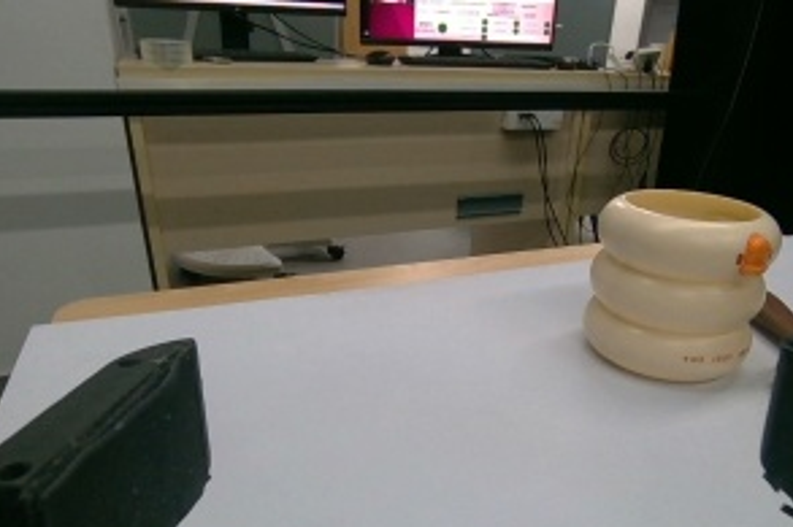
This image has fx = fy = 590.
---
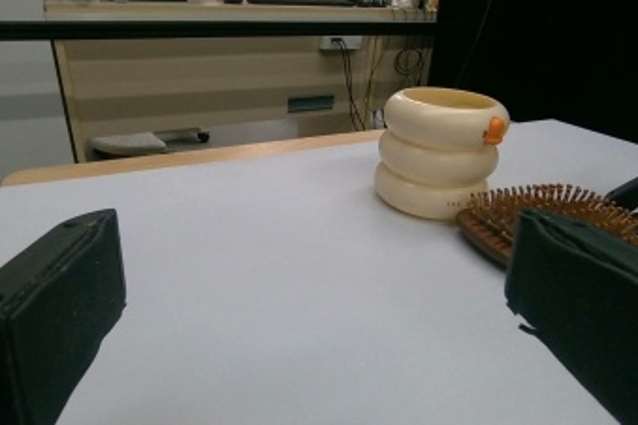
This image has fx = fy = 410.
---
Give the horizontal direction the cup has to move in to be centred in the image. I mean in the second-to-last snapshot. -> Left
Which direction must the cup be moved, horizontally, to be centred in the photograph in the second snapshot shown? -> Left
